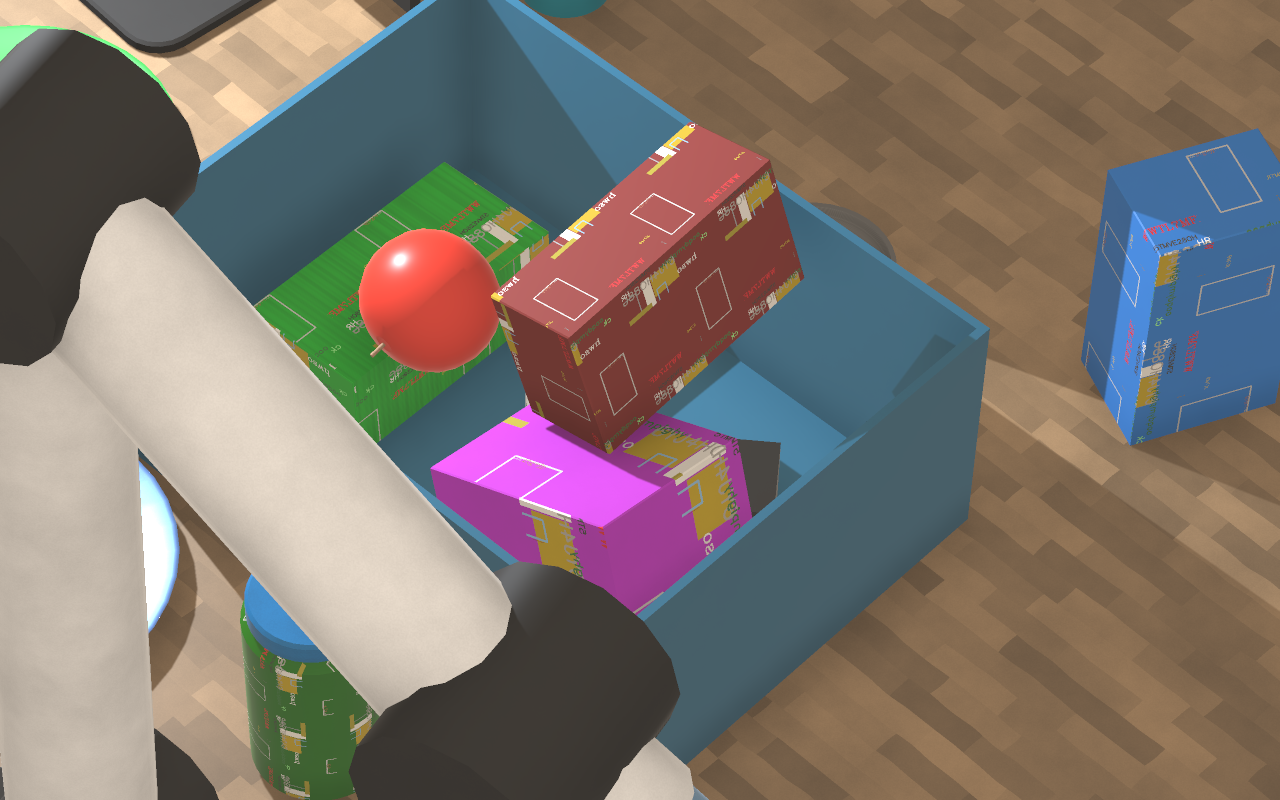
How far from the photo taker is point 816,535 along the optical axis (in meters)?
2.509

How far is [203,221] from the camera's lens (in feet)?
8.614

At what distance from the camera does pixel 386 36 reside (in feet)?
8.741

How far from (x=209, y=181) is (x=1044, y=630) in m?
0.536

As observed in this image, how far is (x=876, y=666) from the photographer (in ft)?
8.512

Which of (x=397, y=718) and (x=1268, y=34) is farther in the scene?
(x=1268, y=34)

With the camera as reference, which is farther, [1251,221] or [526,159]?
[526,159]

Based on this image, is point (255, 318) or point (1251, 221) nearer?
point (255, 318)

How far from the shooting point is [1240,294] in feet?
8.610

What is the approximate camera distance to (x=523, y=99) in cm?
273.5

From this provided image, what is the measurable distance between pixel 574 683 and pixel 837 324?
80.8 cm

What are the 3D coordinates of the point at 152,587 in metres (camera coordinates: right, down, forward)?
(-0.275, 0.106, 2.604)

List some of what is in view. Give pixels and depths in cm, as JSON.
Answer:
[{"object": "box", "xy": [649, 286], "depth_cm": 248.8}]

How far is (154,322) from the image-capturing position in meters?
1.853

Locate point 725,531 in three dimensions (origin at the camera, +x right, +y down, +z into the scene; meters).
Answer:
(0.047, 0.072, 2.521)

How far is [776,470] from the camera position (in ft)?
8.605

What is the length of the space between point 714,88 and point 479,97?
178mm

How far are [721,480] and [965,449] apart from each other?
0.551 feet
